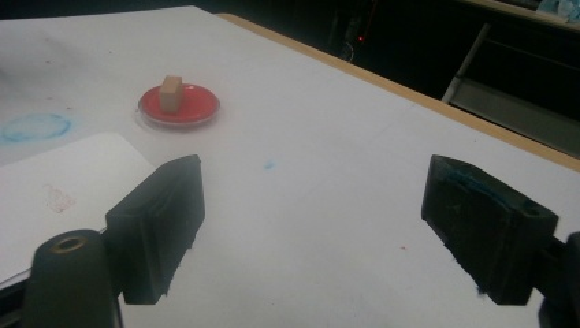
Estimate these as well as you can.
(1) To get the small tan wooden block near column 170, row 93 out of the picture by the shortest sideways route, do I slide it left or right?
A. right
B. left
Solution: B
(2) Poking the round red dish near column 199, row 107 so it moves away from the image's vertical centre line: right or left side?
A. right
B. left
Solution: A
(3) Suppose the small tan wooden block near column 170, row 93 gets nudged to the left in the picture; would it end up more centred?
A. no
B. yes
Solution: A
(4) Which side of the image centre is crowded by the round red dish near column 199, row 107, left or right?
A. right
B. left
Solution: B
